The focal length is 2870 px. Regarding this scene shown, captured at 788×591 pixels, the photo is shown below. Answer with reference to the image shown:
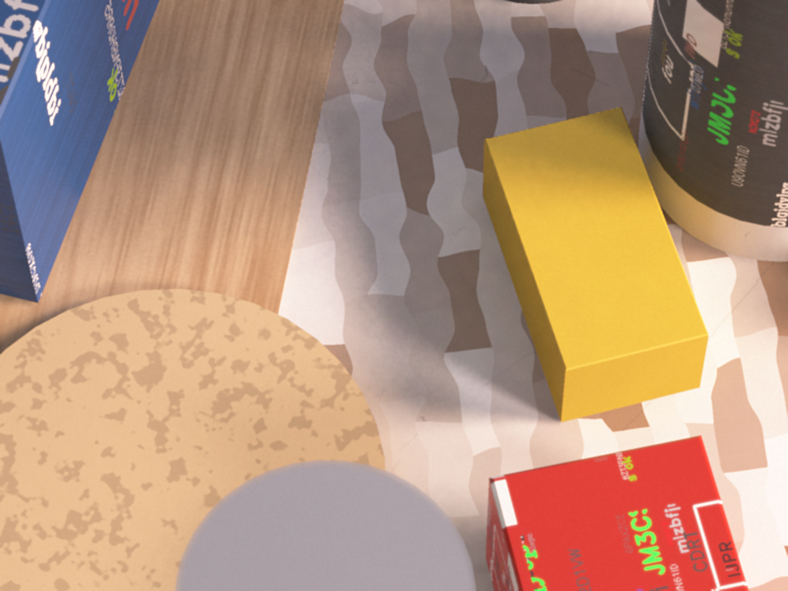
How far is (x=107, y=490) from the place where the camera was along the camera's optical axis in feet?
2.045

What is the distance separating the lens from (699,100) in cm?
61.7

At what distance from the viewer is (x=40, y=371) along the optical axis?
638 millimetres

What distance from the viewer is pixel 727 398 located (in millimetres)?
639

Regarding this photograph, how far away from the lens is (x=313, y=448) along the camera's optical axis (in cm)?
62.8

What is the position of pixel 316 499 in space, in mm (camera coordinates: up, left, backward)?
(-21, 8, -292)

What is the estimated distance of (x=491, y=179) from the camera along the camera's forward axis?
2.129 ft

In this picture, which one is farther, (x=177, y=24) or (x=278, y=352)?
(x=177, y=24)

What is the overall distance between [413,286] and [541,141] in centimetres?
4.4

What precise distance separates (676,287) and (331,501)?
341 millimetres

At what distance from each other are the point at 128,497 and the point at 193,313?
48 mm

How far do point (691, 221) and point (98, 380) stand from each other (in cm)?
14.0

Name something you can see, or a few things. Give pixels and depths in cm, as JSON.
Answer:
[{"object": "block", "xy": [593, 264], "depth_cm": 62.8}]

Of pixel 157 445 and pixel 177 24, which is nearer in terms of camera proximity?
pixel 157 445

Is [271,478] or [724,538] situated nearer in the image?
[271,478]

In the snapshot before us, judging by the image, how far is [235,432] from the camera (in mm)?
630

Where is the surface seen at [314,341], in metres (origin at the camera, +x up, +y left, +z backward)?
(-0.010, 0.018, -0.642)

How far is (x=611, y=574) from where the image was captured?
57.4cm
